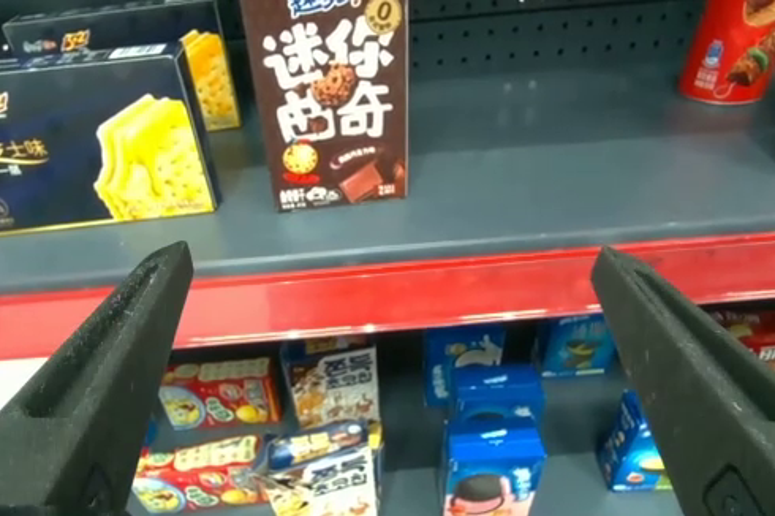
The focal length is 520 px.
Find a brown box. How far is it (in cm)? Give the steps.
Position in the image: (328, 45)
Edge pixels: (258, 106), (405, 106)
Size in the image = 405 - 258 = 147 px
True size ≈ 8.5 cm
Depth = focal length × true size / size in the image = 520 × 8.5 / 147 = 30.1 cm
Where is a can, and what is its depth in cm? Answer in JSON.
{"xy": [742, 34], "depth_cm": 38.0}
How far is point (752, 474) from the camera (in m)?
0.073
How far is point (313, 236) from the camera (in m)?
0.311
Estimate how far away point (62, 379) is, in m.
0.084
